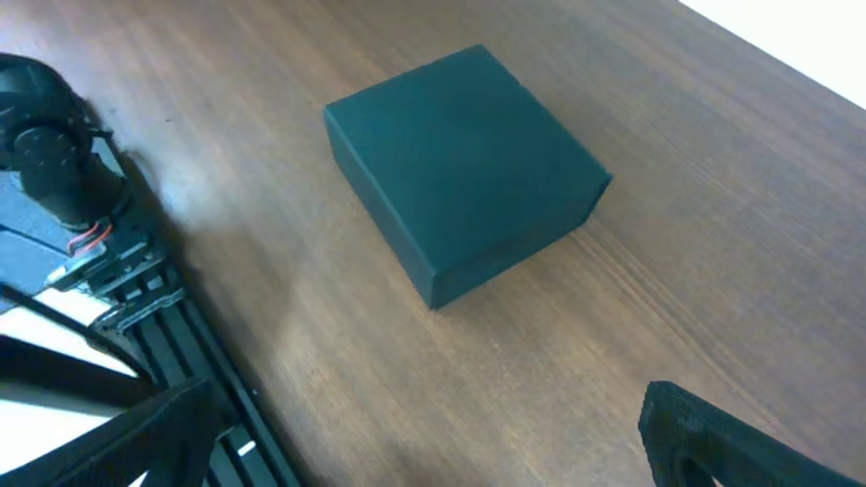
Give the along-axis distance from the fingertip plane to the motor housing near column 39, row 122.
25.2cm
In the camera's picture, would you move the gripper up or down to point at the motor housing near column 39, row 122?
up
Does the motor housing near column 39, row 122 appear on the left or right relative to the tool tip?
left
